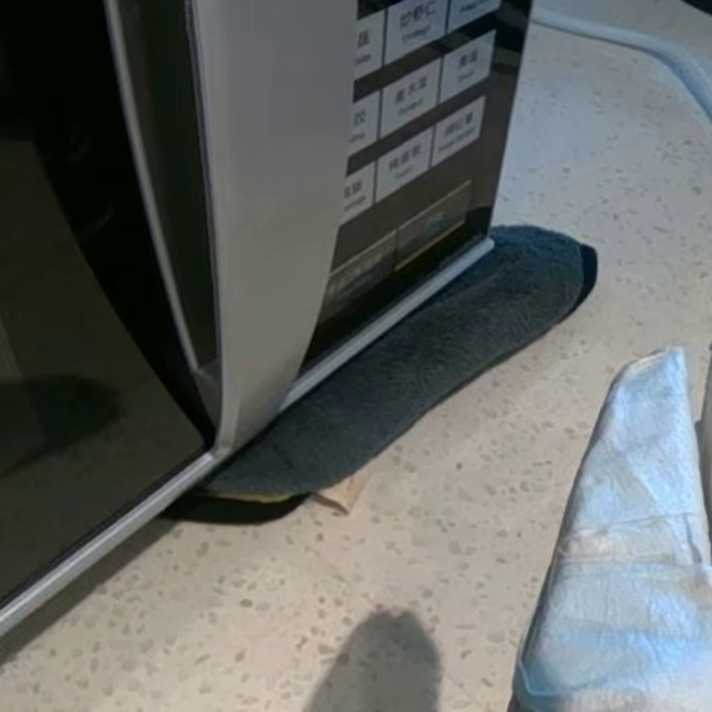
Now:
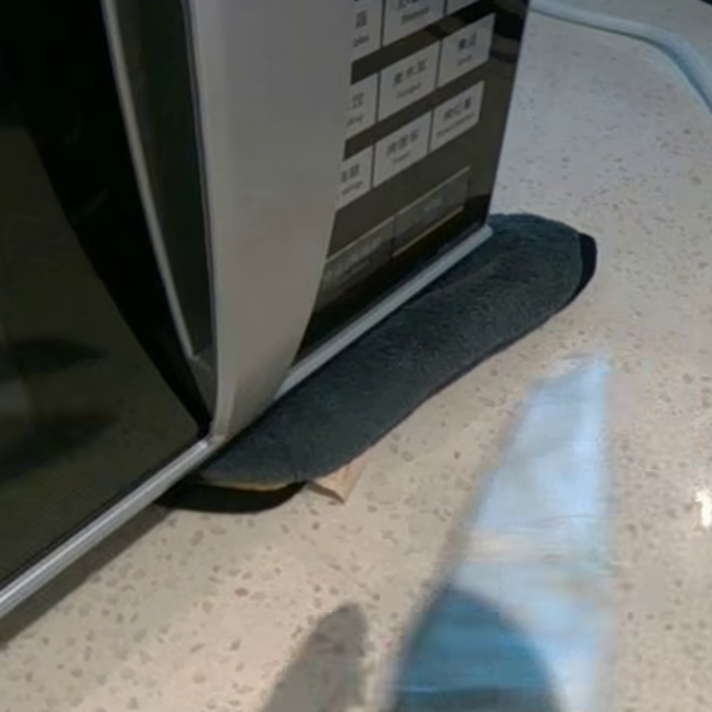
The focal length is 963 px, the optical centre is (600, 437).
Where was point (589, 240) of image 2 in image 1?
[590, 251]
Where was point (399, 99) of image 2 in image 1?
[401, 115]
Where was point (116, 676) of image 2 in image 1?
[123, 688]
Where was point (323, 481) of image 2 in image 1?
[327, 493]
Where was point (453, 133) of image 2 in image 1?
[455, 147]
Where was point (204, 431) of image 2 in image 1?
[209, 443]
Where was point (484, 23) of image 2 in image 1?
[486, 39]
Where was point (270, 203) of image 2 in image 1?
[274, 221]
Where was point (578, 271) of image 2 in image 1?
[579, 282]
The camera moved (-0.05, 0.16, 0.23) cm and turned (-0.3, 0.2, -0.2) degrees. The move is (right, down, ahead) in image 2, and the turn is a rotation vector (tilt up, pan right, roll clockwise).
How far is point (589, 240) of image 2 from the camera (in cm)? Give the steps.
Match in image 1: (590, 251)
Lens distortion: small
With the camera's turn undone = (590, 251) rotated by (0.3, -0.2, 0.2) degrees = (587, 246)
Shift in y = 246 - 240 = 6 px, too small to triangulate
Estimated depth ≈ 37.4 cm
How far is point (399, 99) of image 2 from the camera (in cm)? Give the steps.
Match in image 1: (401, 115)
Lens distortion: small
With the camera's turn undone = (401, 115) rotated by (0.3, -0.2, 0.2) degrees = (398, 108)
Shift in y = 108 - 99 = 9 px, too small to triangulate
Estimated depth ≈ 24.3 cm
